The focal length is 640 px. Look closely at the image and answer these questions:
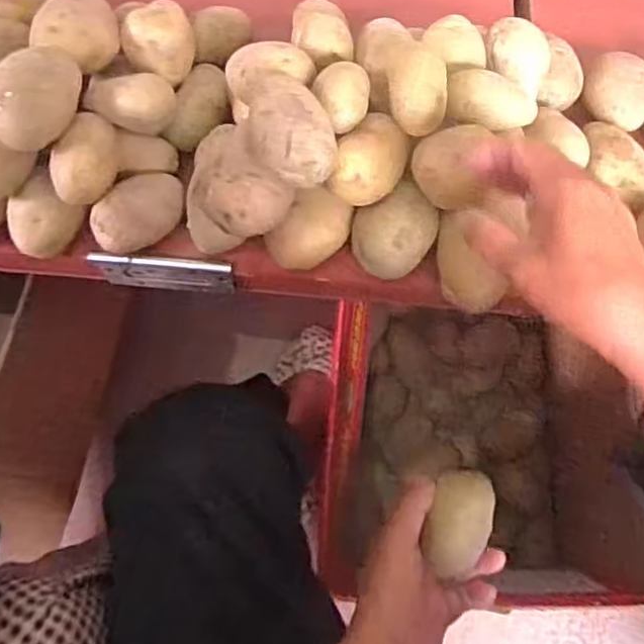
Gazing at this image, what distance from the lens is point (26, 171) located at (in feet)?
1.477

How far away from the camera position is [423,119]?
1.289ft

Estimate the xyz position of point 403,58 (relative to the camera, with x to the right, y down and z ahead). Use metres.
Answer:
(0.055, -0.179, 0.399)

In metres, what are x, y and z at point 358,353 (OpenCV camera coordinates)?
(0.040, 0.023, 0.688)

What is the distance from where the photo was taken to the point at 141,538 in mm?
435

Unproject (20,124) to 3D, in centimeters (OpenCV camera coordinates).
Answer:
(-19.5, -13.1, 41.0)

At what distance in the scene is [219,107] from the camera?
484 millimetres

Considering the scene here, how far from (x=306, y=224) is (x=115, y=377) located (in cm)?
41.7

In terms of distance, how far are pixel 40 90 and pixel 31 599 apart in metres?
0.292

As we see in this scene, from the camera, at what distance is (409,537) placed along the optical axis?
0.459m

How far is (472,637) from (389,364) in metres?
0.288

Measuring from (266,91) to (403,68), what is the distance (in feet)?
0.308

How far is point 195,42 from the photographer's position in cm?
48.9

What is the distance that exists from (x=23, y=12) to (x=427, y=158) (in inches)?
13.79

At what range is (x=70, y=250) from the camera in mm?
482

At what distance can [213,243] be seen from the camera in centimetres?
46.3

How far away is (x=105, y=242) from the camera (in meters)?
0.452

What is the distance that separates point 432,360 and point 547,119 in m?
0.441
